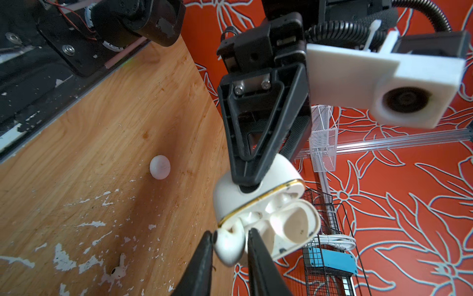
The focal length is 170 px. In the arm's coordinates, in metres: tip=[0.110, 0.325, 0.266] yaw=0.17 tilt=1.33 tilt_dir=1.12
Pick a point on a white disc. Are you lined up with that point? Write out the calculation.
White disc: pixel (159, 167)
Spot straight below the gripper: (229, 238)
Gap right in the picture ≈ 0.160 m, ignoring height (the point only appears left of the landing spot because of the viewpoint)
Gap up in the picture ≈ 0.117 m
Picture right, in the arm's axes = (cos(yaw), sin(yaw)) = (cos(0.17), sin(0.17)) = (0.986, 0.169)
Picture up, in the arm's axes = (-sin(yaw), cos(yaw)) = (-0.169, 0.986)
Move = gap right * picture right + gap up * picture up = 0.160 * (0.986, 0.169) + 0.117 * (-0.169, 0.986) = (0.138, 0.142) m
New position = tip + move = (0.110, 0.325) + (0.138, 0.142) = (0.248, 0.467) m
Distance to move = sqrt(0.138^2 + 0.142^2) = 0.198 m
Lined up (within 0.02 m)? 0.198 >= 0.02, so no
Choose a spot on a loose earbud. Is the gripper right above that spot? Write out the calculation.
Loose earbud: pixel (117, 272)
Spot straight below the gripper: (229, 238)
Gap right in the picture ≈ 0.132 m, ignoring height (the point only appears left of the landing spot because of the viewpoint)
Gap up in the picture ≈ -0.053 m
Picture right, in the arm's axes = (cos(yaw), sin(yaw)) = (cos(0.17), sin(0.17)) = (0.986, 0.169)
Picture up, in the arm's axes = (-sin(yaw), cos(yaw)) = (-0.169, 0.986)
Move = gap right * picture right + gap up * picture up = 0.132 * (0.986, 0.169) + (-0.053) * (-0.169, 0.986) = (0.139, -0.030) m
New position = tip + move = (0.110, 0.325) + (0.139, -0.030) = (0.249, 0.295) m
Distance to move = sqrt(0.139^2 + (-0.030)^2) = 0.142 m
Lined up (within 0.02 m)? 0.142 >= 0.02, so no
